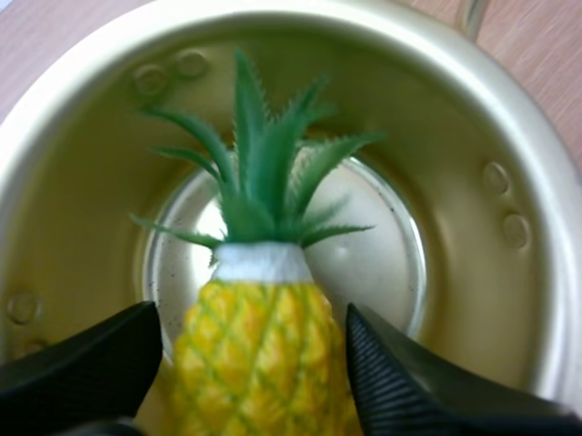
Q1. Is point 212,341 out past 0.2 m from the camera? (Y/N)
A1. N

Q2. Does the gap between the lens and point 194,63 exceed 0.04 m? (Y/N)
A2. Y

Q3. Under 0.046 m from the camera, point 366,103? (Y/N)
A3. N

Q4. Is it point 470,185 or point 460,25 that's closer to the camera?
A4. point 470,185

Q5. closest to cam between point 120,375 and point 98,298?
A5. point 120,375

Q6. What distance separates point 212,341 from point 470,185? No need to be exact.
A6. 0.08 m

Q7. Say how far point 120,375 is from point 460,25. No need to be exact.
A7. 0.19 m

